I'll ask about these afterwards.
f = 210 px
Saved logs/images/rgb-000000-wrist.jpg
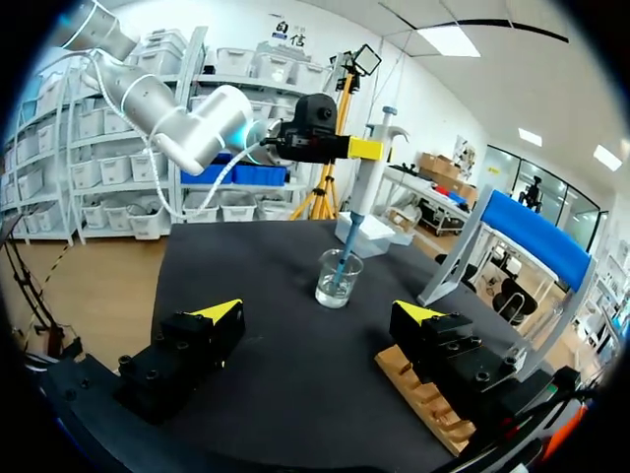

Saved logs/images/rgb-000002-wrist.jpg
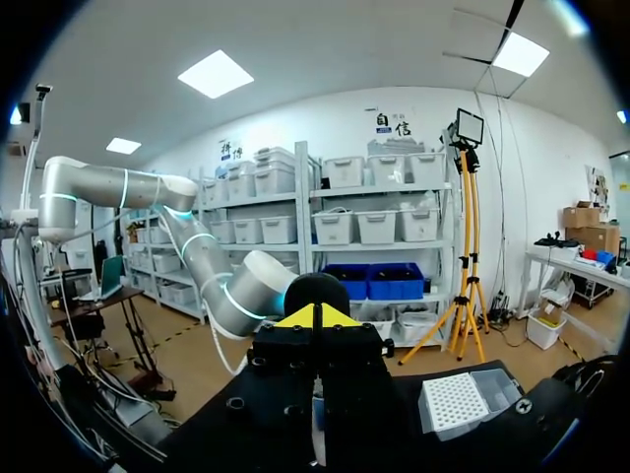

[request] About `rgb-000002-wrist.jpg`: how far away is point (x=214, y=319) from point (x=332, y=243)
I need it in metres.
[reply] Estimated: 1.24 m.
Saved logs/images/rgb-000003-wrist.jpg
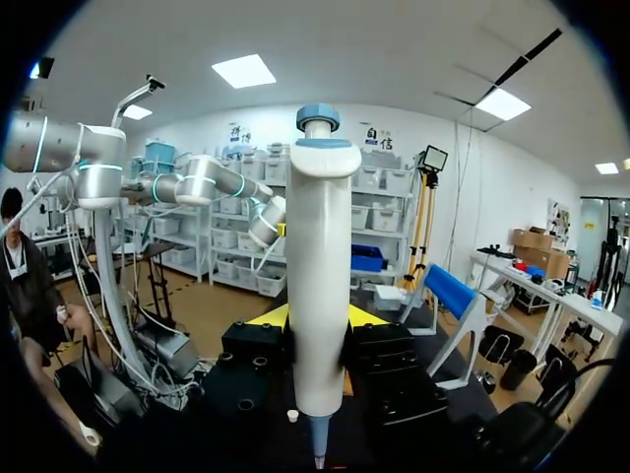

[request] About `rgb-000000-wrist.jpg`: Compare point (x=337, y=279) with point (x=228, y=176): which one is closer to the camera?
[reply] That's point (x=337, y=279).
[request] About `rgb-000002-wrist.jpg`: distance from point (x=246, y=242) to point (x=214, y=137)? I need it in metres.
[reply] They're about 1.81 m apart.
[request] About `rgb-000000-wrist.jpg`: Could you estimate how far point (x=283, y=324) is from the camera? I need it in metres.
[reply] Maybe 0.28 m.
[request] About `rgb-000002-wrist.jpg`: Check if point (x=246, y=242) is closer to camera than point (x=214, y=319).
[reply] no
